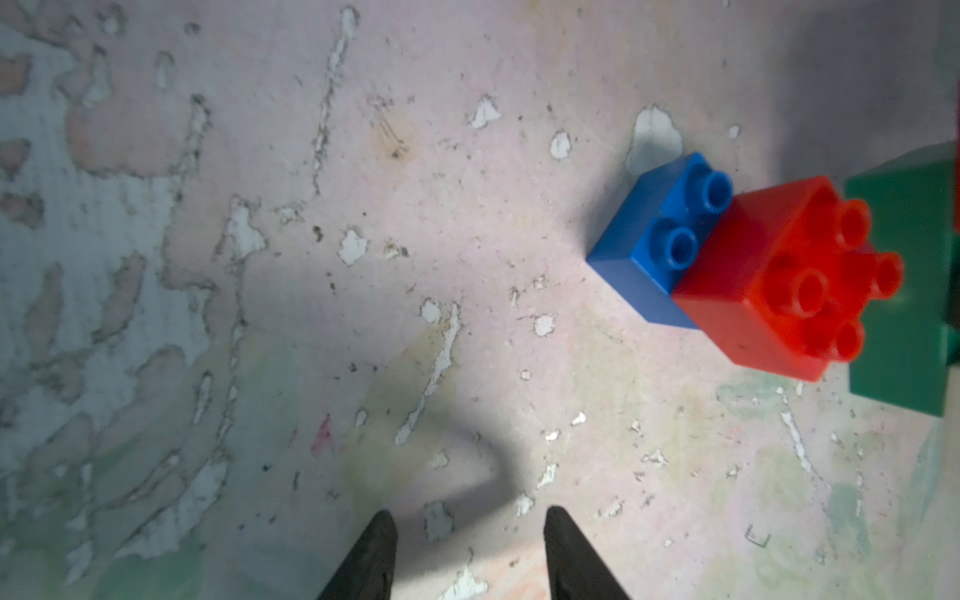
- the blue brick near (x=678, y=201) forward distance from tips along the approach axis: 25 mm
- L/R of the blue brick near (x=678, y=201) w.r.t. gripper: right
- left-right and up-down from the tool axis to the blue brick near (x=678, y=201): right: 52 mm / up: 75 mm
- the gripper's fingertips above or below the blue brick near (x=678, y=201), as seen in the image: below
